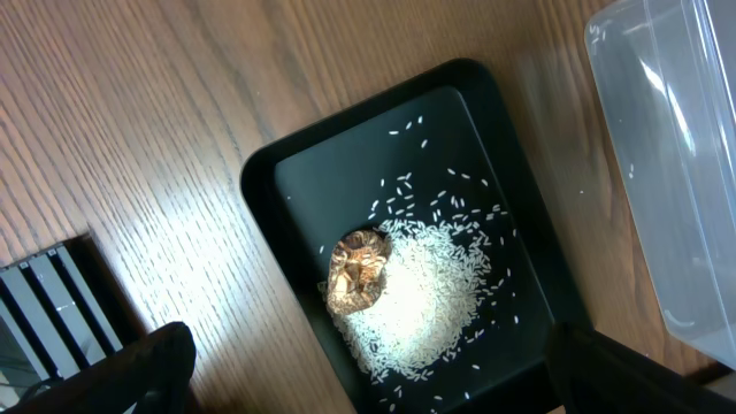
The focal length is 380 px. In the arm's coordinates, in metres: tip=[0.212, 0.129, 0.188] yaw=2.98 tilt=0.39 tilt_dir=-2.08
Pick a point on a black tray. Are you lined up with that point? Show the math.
Black tray: at (311, 179)
Where the gripper would land: (333, 227)
Offset right in the picture ≈ -0.017 m
Offset up in the picture ≈ 0.037 m
Picture right, in the arm's axes = (cos(yaw), sin(yaw)) = (cos(2.98), sin(2.98)) = (-0.987, 0.161)
Picture up, in the arm's axes = (-sin(yaw), cos(yaw)) = (-0.161, -0.987)
Move = offset right · picture right + offset up · picture up = -0.017 · (-0.987, 0.161) + 0.037 · (-0.161, -0.987) = (0.011, -0.039) m
Target = tip + move = (0.212, 0.129) + (0.011, -0.039) = (0.223, 0.090) m
Distance to move = √(0.011² + (-0.039)²) = 0.041 m
Lined up (within 0.02 m)? 0.041 ≥ 0.02, so no
